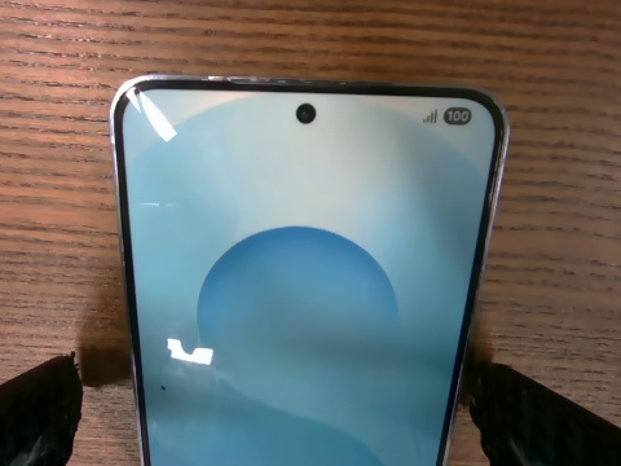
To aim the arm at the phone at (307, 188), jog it 0.01m to the right and 0.04m up.
